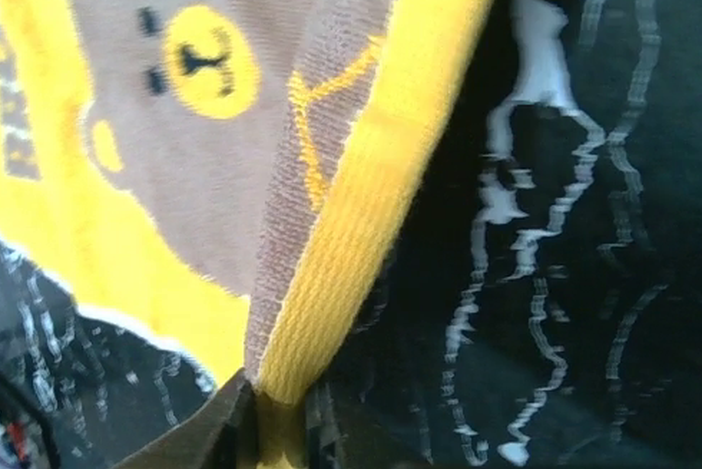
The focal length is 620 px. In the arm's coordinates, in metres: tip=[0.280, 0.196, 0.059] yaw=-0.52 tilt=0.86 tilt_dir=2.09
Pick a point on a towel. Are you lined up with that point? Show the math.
Towel: at (171, 114)
Where the gripper would land if lowered vertically: (400, 312)
Error right in the image ≈ -0.097 m
Error up in the image ≈ 0.044 m
Image right, in the arm's axes = (cos(yaw), sin(yaw)) = (cos(-0.52), sin(-0.52)) = (0.868, -0.497)
Image up, in the arm's axes = (-sin(yaw), cos(yaw)) = (0.497, 0.868)
Move = error right × image right + error up × image up = -0.097 × (0.868, -0.497) + 0.044 × (0.497, 0.868) = (-0.062, 0.086) m
Goal = tip + move = (0.280, 0.196) + (-0.062, 0.086) = (0.218, 0.282) m
Distance to move = √((-0.062)² + 0.086²) = 0.106 m
Lined up (within 0.02 m)? 0.106 ≥ 0.02, so no
